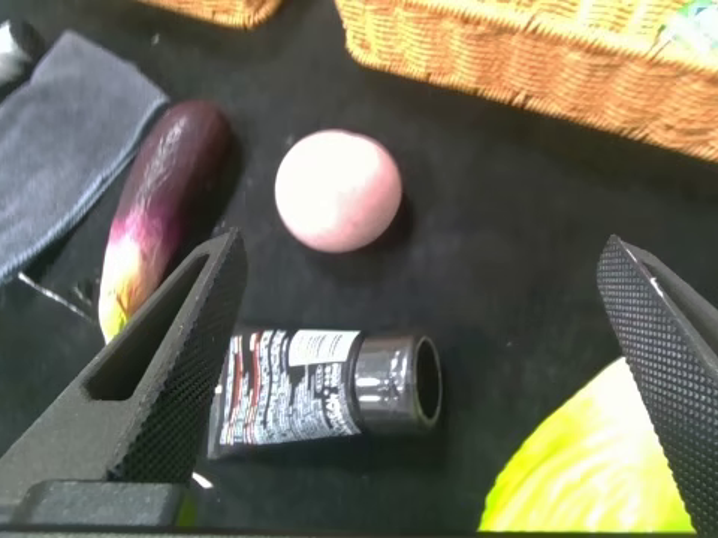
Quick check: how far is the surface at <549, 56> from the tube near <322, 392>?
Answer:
It comes to 19.9 cm.
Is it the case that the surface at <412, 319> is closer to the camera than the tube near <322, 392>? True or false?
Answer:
False.
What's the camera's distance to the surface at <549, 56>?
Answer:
Estimated at 23.8 cm.
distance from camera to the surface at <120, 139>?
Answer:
Estimated at 34.8 cm.
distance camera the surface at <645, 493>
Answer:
16.0 cm, roughly.
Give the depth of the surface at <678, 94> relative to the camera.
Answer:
I'd say 21.7 cm.
